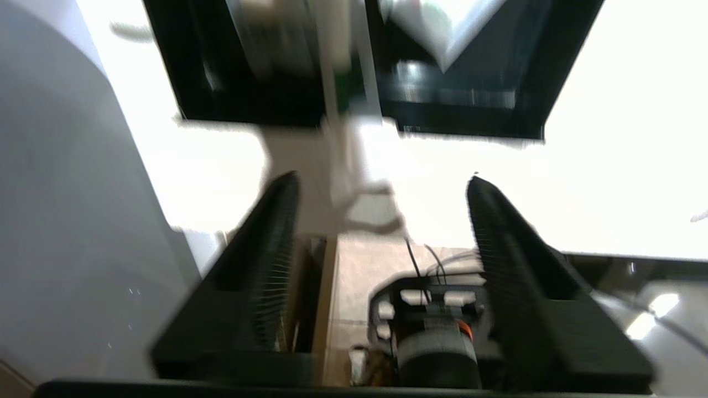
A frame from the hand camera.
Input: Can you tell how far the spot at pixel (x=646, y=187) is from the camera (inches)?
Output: 10.8 inches
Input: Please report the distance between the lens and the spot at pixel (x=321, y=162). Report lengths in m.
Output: 0.271 metres
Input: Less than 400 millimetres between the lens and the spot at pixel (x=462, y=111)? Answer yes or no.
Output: yes
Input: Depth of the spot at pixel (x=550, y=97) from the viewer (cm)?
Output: 18.7 centimetres
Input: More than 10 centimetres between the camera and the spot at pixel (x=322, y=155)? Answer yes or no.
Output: yes
